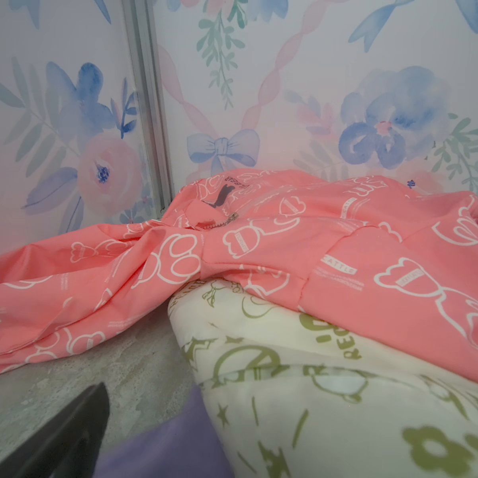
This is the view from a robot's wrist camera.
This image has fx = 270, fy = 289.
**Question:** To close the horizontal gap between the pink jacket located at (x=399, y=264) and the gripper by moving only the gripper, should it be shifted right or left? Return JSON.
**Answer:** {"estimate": "right"}

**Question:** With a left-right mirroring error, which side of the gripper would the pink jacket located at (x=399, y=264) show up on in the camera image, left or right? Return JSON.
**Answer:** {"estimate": "left"}

